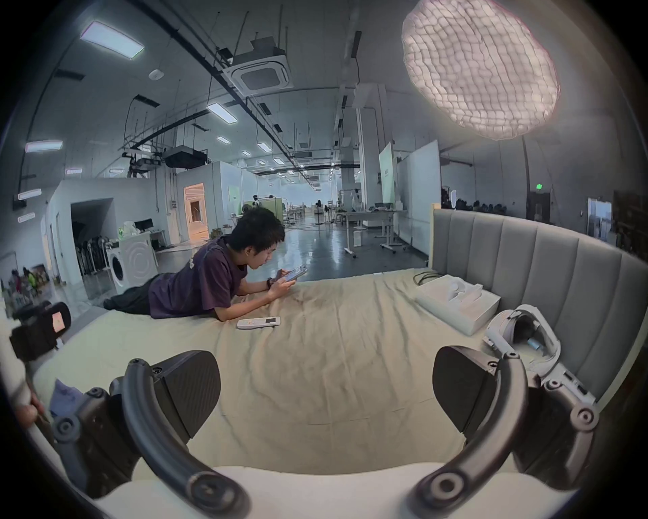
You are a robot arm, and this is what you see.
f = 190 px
Please determine whether the point at 373,352 is closer to the camera than the point at 376,289. Write 1 for yes and 0 for no.
Answer:
1
How far is the point at 218,128 away from the point at 376,289? Measure in m.
Answer:
7.62 metres.
Given the point at 336,387 and the point at 186,178, return the one farther from the camera.
Answer:
The point at 186,178.
what is distance of the point at 347,119 to the camera
Measure in m.
Answer:
5.54 metres.
Checking: how far is the point at 164,218 from my camera right now? Measure in m.
Answer:
5.41 metres.
Let me know whether the point at 218,128 is farther from the camera than 4 metres. Write 1 for yes and 0 for no.
Answer:
1
Tell me how far it is between the point at 164,218 and the point at 336,387. Measure in m.
Answer:
7.99 metres.
Estimate the real-world distance between the point at 347,119 and the point at 373,352. Measure in m.
Answer:
7.25 metres.
